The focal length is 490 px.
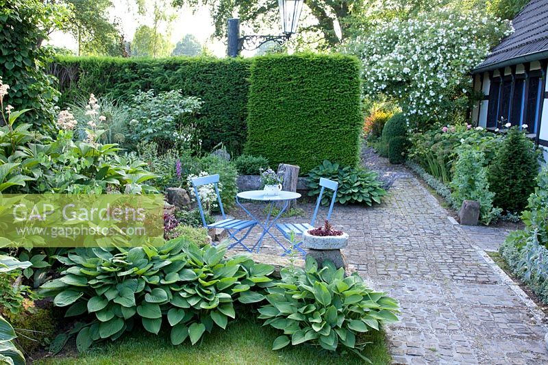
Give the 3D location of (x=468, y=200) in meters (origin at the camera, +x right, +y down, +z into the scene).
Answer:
(3.11, 0.30, 7.79)

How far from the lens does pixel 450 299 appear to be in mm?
4707

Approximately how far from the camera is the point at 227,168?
8.23 meters

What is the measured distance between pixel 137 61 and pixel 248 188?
3979mm

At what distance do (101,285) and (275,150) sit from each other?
6.50 metres

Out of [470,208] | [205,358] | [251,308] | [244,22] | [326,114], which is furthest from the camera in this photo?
[244,22]

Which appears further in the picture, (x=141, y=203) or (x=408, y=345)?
(x=141, y=203)

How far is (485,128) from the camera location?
37.3 ft

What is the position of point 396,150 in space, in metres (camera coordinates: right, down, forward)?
(3.71, -0.95, 14.69)

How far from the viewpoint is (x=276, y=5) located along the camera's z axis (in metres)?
22.1

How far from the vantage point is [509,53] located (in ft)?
34.2

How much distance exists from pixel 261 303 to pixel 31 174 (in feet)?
7.43

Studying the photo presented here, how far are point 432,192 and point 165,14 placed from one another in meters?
21.0

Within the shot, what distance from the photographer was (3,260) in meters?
3.12

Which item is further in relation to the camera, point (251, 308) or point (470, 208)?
point (470, 208)

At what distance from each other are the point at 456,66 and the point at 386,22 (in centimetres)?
495

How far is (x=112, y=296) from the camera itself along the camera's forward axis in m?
3.51

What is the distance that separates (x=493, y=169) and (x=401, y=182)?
12.3ft

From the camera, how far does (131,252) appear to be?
12.5 ft

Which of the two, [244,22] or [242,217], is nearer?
[242,217]

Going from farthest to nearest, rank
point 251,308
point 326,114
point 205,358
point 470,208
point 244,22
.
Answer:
point 244,22
point 326,114
point 470,208
point 251,308
point 205,358

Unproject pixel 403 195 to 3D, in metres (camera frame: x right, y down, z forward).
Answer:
(2.70, 0.27, 10.19)

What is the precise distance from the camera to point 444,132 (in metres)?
11.7
